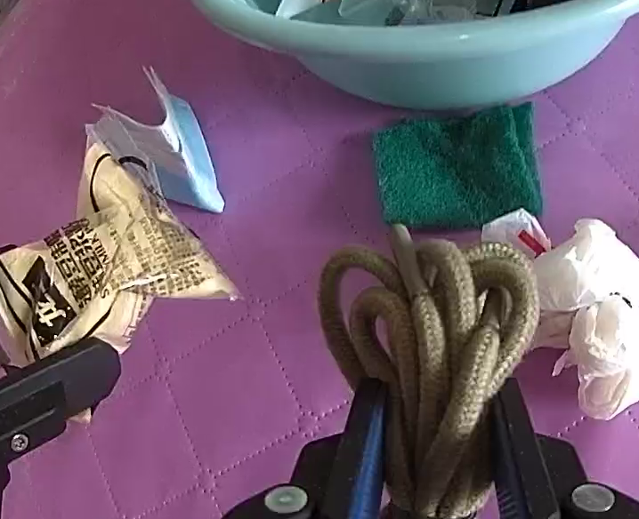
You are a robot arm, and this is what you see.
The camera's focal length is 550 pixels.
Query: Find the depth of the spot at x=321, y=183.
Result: 27.8 centimetres
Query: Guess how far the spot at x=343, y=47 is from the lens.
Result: 18.1 centimetres
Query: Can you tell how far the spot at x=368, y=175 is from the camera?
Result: 27.2 centimetres
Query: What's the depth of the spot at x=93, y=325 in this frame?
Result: 14.0 centimetres
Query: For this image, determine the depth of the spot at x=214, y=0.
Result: 21.3 centimetres
